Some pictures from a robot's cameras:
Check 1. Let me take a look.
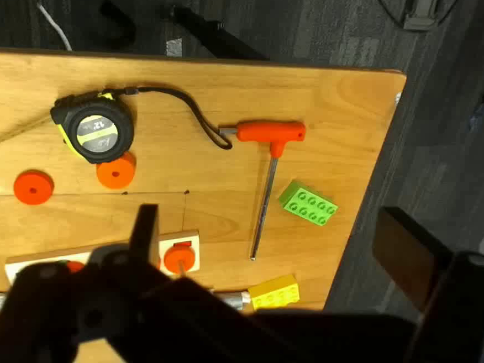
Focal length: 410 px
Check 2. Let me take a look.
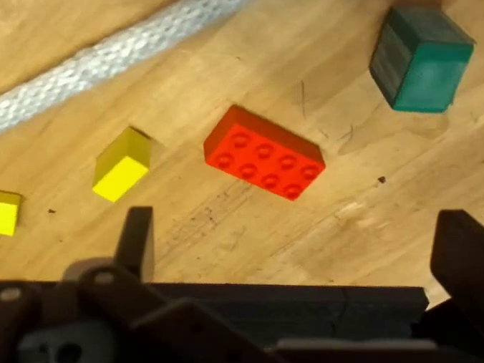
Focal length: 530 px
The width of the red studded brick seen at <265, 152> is 4 centimeters.
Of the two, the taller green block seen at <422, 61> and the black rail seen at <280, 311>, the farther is the black rail.
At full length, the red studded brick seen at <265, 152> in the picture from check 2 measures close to 7 centimeters.
